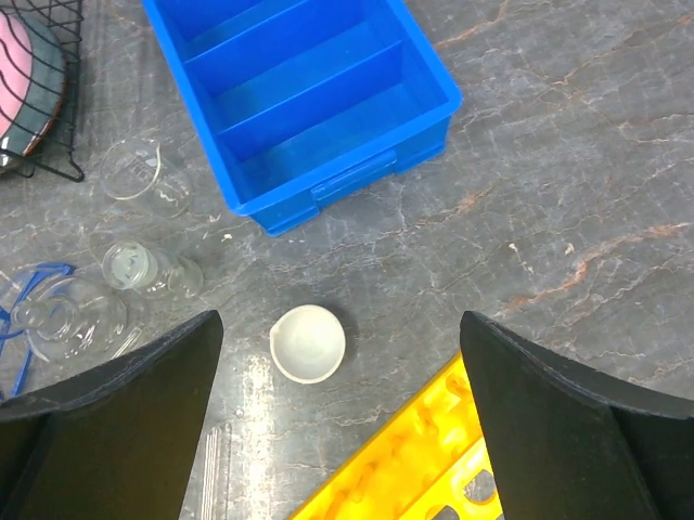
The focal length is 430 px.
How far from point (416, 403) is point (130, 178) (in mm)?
362

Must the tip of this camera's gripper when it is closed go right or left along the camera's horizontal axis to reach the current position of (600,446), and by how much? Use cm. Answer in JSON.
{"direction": "right", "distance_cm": 4.4}

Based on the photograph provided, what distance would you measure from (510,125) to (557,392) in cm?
37.1

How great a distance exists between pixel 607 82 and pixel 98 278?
530 millimetres

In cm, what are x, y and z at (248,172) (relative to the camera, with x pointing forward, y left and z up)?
(41.6, 9.4, 8.7)

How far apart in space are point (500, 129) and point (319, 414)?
31.1 centimetres

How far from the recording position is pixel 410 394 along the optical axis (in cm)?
36.2

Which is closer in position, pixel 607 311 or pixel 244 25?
pixel 607 311

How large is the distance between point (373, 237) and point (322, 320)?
90 mm

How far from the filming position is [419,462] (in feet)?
1.10

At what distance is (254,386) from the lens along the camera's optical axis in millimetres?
381

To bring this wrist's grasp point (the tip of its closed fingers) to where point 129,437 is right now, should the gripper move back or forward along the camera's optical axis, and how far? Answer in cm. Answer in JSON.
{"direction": "back", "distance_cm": 6.3}

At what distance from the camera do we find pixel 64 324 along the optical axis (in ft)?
1.17

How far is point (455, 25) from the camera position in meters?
0.43

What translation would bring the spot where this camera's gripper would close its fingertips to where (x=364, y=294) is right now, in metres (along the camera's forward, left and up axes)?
(0.236, -0.020, -0.009)

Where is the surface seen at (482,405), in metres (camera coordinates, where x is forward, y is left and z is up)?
(0.126, -0.041, -0.043)

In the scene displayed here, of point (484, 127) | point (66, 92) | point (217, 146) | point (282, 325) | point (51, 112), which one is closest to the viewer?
point (217, 146)

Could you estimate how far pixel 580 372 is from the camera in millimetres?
89

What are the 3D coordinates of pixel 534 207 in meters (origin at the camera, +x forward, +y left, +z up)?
(0.380, -0.171, 0.048)

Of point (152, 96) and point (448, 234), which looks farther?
point (152, 96)

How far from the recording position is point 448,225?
15.25 inches

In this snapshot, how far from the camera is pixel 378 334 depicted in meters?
0.38

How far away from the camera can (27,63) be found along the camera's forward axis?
1.404 feet

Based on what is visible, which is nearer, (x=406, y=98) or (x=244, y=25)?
(x=406, y=98)

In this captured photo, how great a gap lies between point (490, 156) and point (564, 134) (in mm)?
70

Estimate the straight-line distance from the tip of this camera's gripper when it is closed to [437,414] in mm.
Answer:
231

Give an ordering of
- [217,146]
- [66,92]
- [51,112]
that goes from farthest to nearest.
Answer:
[66,92] > [51,112] > [217,146]
